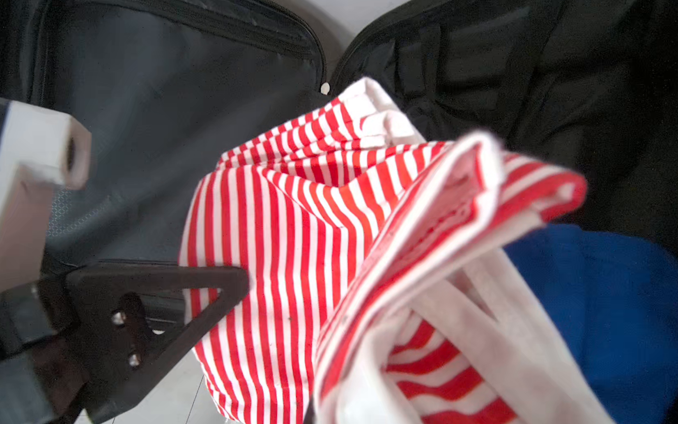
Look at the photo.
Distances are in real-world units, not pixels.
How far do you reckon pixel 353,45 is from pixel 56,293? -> Approx. 32.8 cm.
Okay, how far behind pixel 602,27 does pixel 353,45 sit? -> Approx. 14.5 cm.
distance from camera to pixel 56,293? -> Approx. 11.5 cm.
